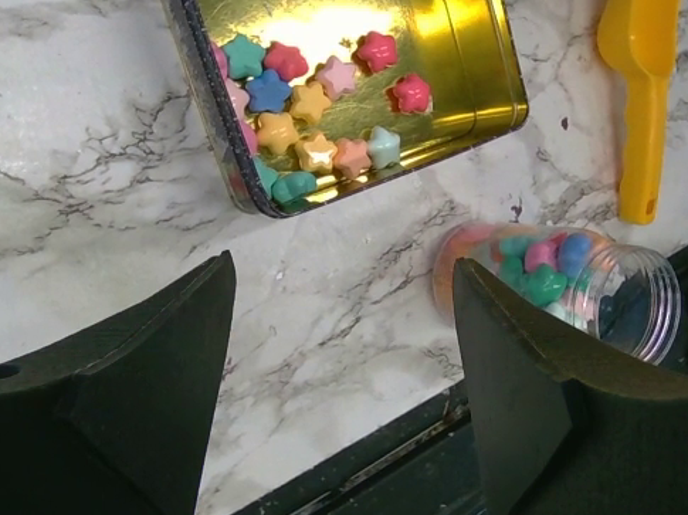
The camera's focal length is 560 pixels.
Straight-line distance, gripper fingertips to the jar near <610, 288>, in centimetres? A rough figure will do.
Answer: 19 cm
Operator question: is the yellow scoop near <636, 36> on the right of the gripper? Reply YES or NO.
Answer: YES
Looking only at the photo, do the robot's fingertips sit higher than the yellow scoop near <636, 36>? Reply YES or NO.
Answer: NO
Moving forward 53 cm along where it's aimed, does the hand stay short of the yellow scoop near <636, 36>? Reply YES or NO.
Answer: NO
